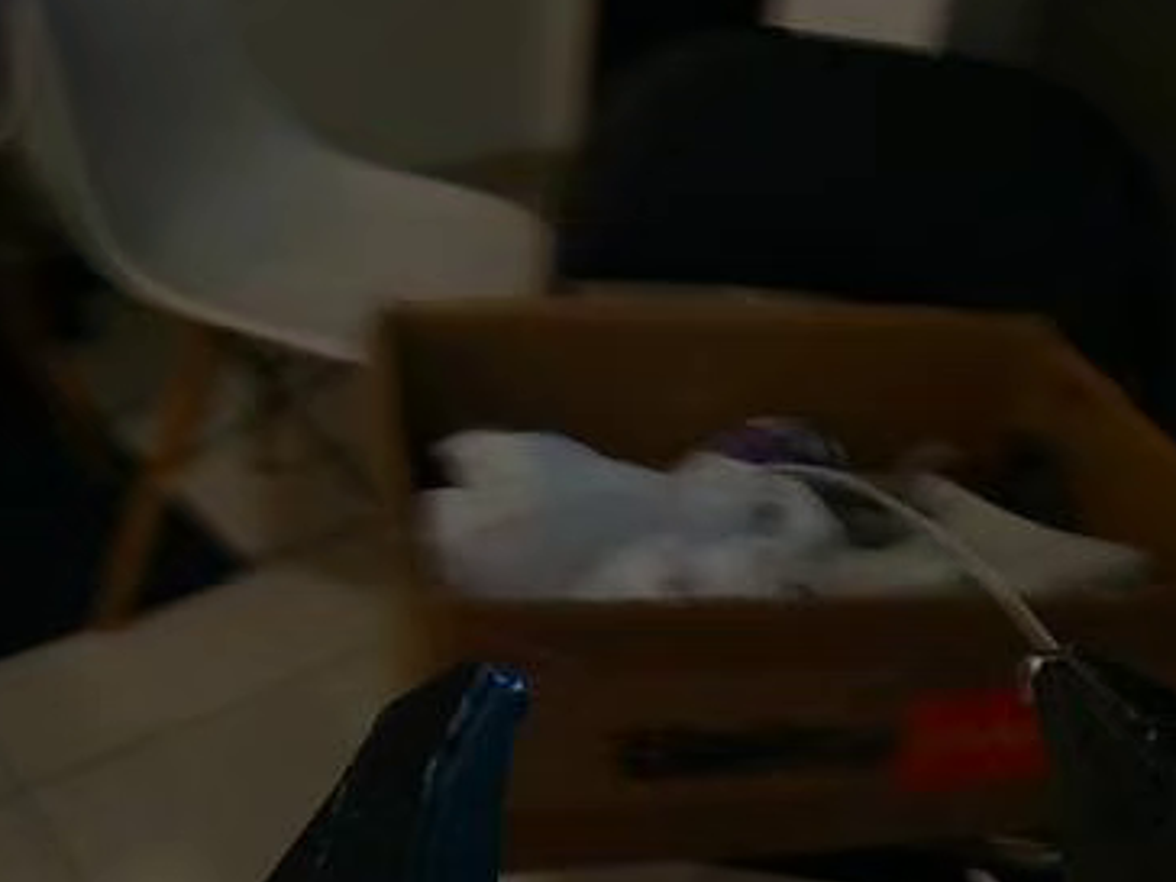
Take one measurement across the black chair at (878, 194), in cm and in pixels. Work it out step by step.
Physical span ≈ 41.8 cm
Endpoints: (589, 127), (1171, 262)
Span in the image = √((1171 - 589)² + (262 - 127)²) = 597 px
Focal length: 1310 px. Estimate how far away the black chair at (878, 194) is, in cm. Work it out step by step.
Distance from the camera = focal length · physical span / span in the image = 1310 · 41.8 / 597 = 91.7 cm
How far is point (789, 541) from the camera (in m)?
0.68
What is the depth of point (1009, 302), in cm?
88.5
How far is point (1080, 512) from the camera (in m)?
0.79
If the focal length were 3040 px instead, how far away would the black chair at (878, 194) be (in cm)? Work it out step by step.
Distance from the camera = focal length · physical span / span in the image = 3040 · 41.8 / 597 = 212.9 cm
